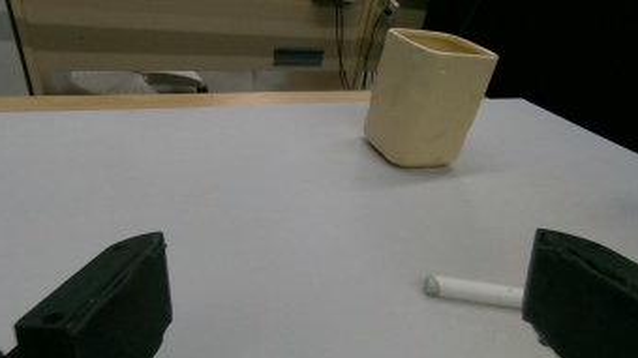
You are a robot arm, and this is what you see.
The physical width of the cup located at (x=426, y=92) comes out to 97 mm.
The image puts the cup located at (x=426, y=92) at a depth of 336 mm.
The image puts the stick located at (x=473, y=289) at a depth of 252 mm.
